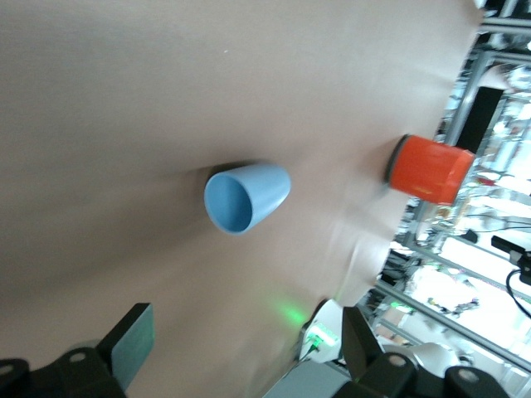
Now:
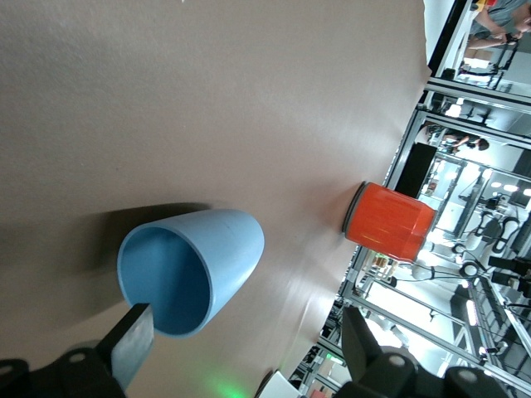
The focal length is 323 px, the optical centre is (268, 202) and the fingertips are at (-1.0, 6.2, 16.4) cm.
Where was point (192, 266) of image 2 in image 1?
[246, 199]
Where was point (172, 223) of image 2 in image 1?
[232, 172]
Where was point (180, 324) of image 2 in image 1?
[238, 228]
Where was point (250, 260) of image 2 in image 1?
[279, 195]
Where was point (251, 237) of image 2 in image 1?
[279, 180]
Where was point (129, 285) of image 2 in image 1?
[210, 207]
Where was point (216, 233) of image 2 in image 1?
[256, 177]
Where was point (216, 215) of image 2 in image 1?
[258, 167]
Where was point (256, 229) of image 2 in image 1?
[284, 175]
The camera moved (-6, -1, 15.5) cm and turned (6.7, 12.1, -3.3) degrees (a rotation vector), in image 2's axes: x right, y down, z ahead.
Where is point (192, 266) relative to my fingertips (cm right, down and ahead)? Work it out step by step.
In image 1: (246, 199)
Lens distortion: small
Without the rotation = (246, 199) rotated by (-6.7, -12.1, 3.3) degrees = (174, 234)
Parallax in y = 234 - 266 = -32 px
Pixels from centre = 234 - 202 = 32 px
Depth = (focal length * move down - pixels from centre * move ahead) / parallax = (323 * (-1) - 32 * 15.5) / (-32) = (-323 - 496) / (-32) = -819 / (-32) = 25.6 cm
Right of the camera = (x - centre x) * depth / focal length = (192 - 268) * 25.6 / 323 = -6.0 cm
Down from the camera = (y - centre y) * depth / focal length = (266 - 202) * 25.6 / 323 = 5.1 cm
From the fingertips = (right, down, depth) - fingertips = (-6.0, 5.1, 25.6) - (-1.0, 6.2, 16.4) = (-5.0, -1.1, 9.2) cm
Between the fingers? no
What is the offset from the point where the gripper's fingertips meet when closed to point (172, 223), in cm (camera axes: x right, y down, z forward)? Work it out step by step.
In image 1: (232, 172)
Lens distortion: small
Without the rotation = (232, 172) rotated by (-6.7, -12.1, 3.3) degrees = (161, 205)
Parallax in y = 205 - 223 = -18 px
Pixels from centre = 205 - 202 = 3 px
Depth = (focal length * move down - pixels from centre * move ahead) / parallax = (323 * (-1) - 3 * 15.5) / (-18) = (-323 - 46.5) / (-18) = -369.5 / (-18) = 20.5 cm
Right of the camera = (x - centre x) * depth / focal length = (172 - 268) * 20.5 / 323 = -6.1 cm
Down from the camera = (y - centre y) * depth / focal length = (223 - 202) * 20.5 / 323 = 1.3 cm
From the fingertips = (right, down, depth) - fingertips = (-6.1, 1.3, 20.5) - (-1.0, 6.2, 16.4) = (-5.1, -4.9, 4.1) cm
Between the fingers? no
